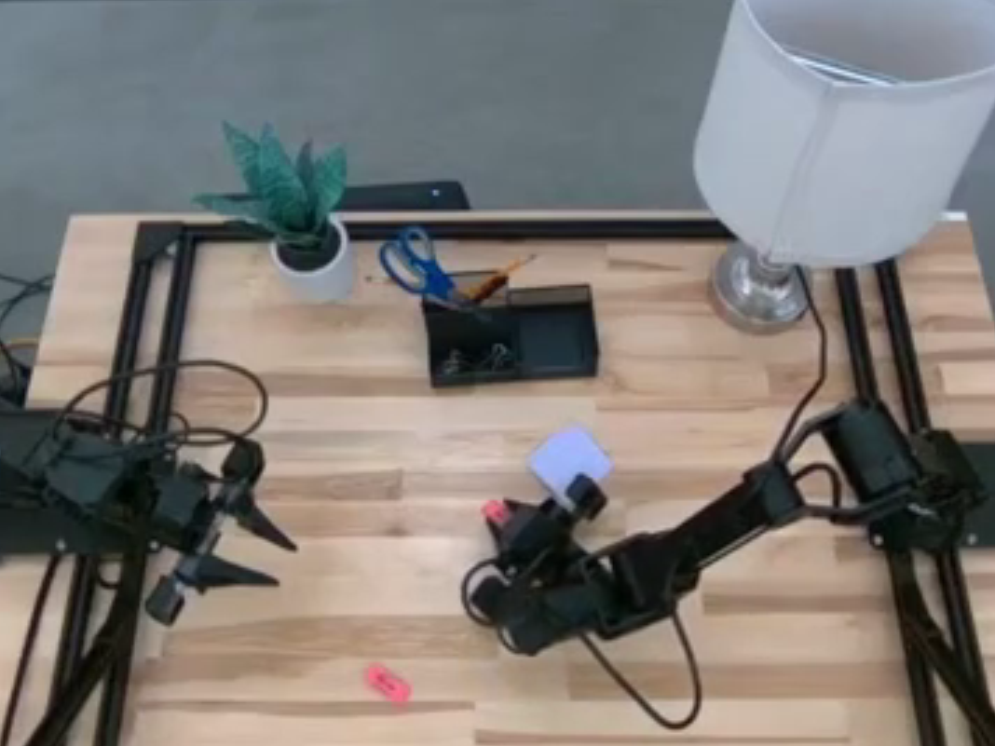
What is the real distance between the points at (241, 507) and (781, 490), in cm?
49.6
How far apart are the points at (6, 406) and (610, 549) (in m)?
0.603
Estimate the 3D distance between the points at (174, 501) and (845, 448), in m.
0.572
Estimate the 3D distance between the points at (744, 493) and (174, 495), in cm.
49.4
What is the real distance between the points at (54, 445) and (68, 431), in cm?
8.2
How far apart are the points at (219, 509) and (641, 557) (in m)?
0.409
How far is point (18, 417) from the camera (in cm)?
86.1
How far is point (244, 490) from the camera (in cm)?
85.8
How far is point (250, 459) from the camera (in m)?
0.871
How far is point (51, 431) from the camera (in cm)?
85.7
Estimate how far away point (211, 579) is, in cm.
85.4
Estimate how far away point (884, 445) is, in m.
0.692
